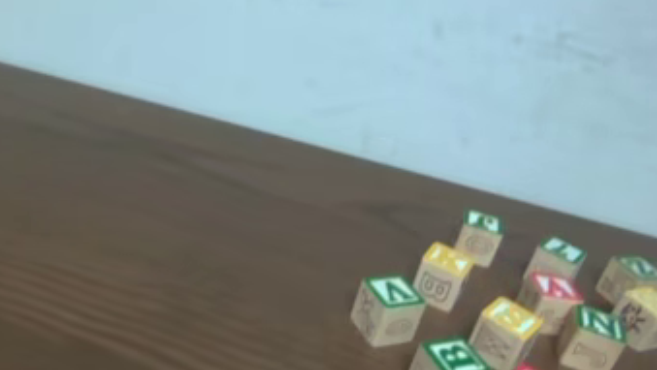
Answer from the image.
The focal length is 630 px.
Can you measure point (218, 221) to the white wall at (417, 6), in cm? 26.4
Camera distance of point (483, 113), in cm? 60.0
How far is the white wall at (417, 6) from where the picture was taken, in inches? 22.5
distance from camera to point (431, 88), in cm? 59.8
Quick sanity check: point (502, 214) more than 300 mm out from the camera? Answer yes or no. yes
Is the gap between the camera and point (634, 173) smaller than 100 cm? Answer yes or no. yes
